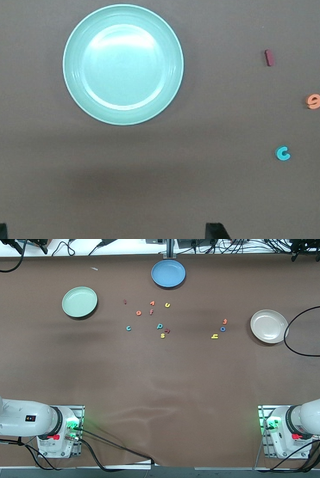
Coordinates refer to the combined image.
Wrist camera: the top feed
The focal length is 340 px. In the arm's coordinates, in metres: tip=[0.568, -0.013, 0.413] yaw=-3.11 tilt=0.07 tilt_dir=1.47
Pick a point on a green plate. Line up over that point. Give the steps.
Green plate: at (123, 64)
Going straight down, the gripper lands at: (124, 103)
Gap right in the image ≈ 0.000 m
Gap up in the image ≈ 0.066 m
Image right, in the arm's axes = (cos(yaw), sin(yaw)) = (cos(-3.11), sin(-3.11)) = (-1.000, -0.032)
Image up, in the arm's axes = (-sin(yaw), cos(yaw)) = (0.032, -1.000)
Move = gap right × image right + gap up × image up = 0.000 × (-1.000, -0.032) + 0.066 × (0.032, -1.000) = (0.002, -0.066) m
Target = tip + move = (0.568, -0.013) + (0.002, -0.066) = (0.570, -0.079) m
Length of the move = √(0.002² + (-0.066)²) = 0.066 m
Lined up before moving (within 0.02 m)? 0.066 ≥ 0.02, so no
